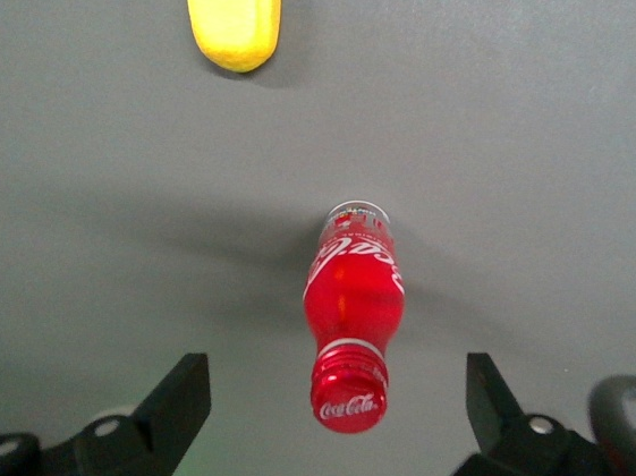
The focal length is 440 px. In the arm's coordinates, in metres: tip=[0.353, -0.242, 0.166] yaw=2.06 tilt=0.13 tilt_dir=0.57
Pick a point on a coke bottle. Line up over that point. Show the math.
Coke bottle: at (356, 295)
Spot straight below the gripper: (332, 361)
Error right in the image ≈ 0.009 m
Error up in the image ≈ 0.010 m
Image right, in the arm's axes = (cos(yaw), sin(yaw)) = (cos(2.06), sin(2.06)) = (-0.470, 0.883)
Image up, in the arm's axes = (-sin(yaw), cos(yaw)) = (-0.883, -0.470)
Move = error right × image right + error up × image up = 0.009 × (-0.470, 0.883) + 0.010 × (-0.883, -0.470) = (-0.013, 0.003) m
Target = tip + move = (0.353, -0.242) + (-0.013, 0.003) = (0.340, -0.239) m
Distance to move = √((-0.013)² + 0.003²) = 0.013 m
Lined up to begin with (within 0.02 m)? 0.013 < 0.02, so yes
